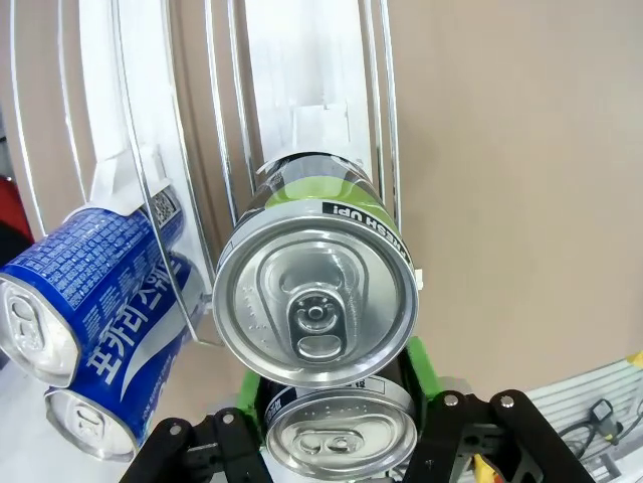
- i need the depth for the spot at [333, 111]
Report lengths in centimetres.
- 20.0 centimetres
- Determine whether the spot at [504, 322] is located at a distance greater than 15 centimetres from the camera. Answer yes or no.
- yes
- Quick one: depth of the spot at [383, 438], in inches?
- 4.4 inches
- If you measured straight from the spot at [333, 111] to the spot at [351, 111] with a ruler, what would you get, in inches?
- 0.4 inches
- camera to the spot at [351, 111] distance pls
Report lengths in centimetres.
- 20.1 centimetres
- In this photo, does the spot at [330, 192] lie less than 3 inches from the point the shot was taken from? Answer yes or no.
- no
